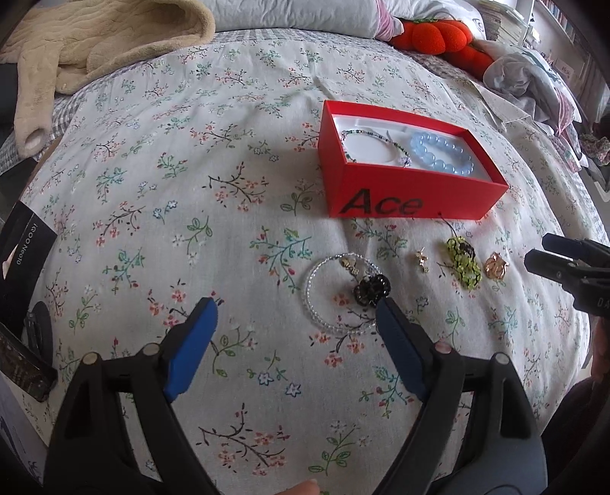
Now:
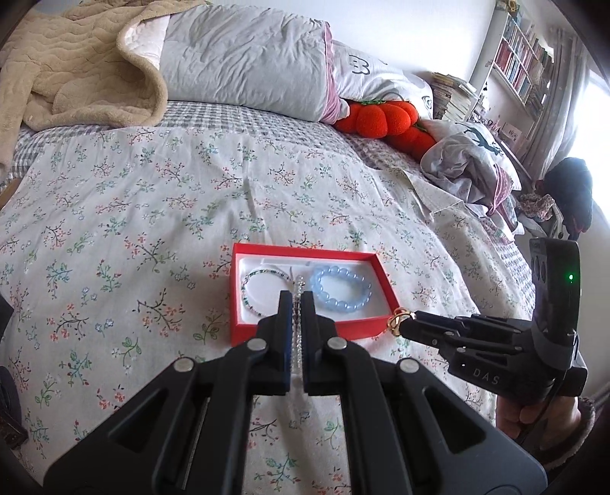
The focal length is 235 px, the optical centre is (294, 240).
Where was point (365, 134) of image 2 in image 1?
[423, 50]
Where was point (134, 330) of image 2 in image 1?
[203, 208]
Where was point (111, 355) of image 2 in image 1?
[172, 243]
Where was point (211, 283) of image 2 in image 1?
[297, 155]
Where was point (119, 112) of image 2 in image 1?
[164, 42]
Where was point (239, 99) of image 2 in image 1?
[289, 20]
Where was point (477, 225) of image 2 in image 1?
[547, 141]
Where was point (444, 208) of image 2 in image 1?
[514, 120]
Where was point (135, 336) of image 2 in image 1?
[204, 215]
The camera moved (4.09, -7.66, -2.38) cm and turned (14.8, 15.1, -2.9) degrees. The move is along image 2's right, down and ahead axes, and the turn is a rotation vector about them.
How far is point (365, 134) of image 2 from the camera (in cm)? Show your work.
Match in image 1: (423, 50)
Lens distortion: too large to triangulate
Depth by eye ~ 78.4 cm
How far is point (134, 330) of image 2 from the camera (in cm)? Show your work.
Match in image 1: (203, 208)
Lens distortion: too large to triangulate
Depth by eye ~ 18.1 cm
